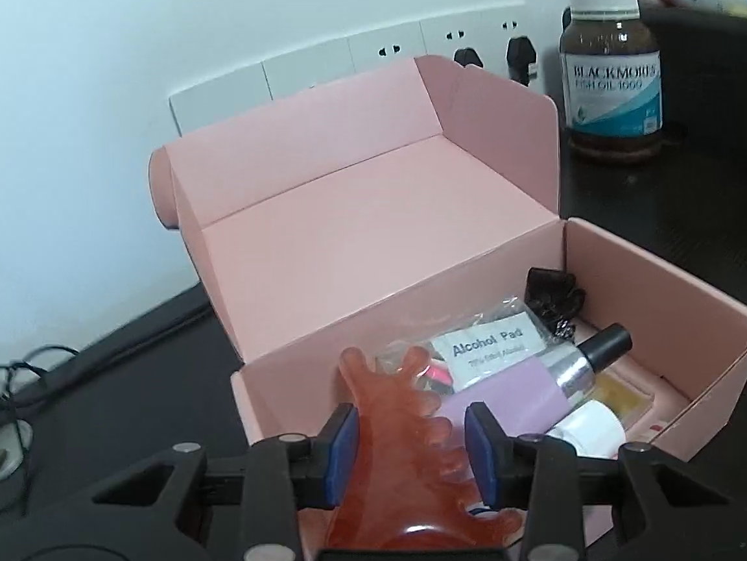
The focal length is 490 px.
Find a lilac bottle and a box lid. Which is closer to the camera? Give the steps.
Lilac bottle: at (538, 391), depth ≈ 17.7 cm
Box lid: at (311, 206), depth ≈ 26.3 cm
Comparison: 17.7 < 26.3
Closer to the camera: lilac bottle
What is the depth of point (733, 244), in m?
0.284
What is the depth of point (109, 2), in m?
0.277
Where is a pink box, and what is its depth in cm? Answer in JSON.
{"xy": [358, 210], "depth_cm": 25.7}
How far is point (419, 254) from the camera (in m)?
0.230
